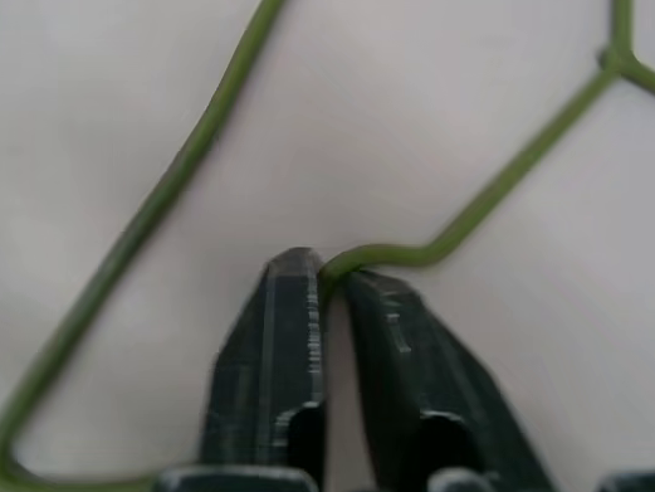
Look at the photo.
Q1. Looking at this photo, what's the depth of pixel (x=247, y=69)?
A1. Around 4.3 inches.

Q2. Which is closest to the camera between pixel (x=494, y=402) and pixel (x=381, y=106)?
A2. The nearer one is pixel (x=494, y=402).

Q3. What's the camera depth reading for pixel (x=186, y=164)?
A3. I'd say 4.0 inches.

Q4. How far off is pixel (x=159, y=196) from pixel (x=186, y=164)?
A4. Close to 0.4 inches.

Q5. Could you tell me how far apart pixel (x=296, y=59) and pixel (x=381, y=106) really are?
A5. My estimate is 0.9 inches.

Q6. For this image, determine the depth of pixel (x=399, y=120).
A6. Roughly 4.5 inches from the viewpoint.

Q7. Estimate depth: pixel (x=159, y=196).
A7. That's 3.9 inches.

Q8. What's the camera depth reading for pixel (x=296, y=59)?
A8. It's about 4.4 inches away.

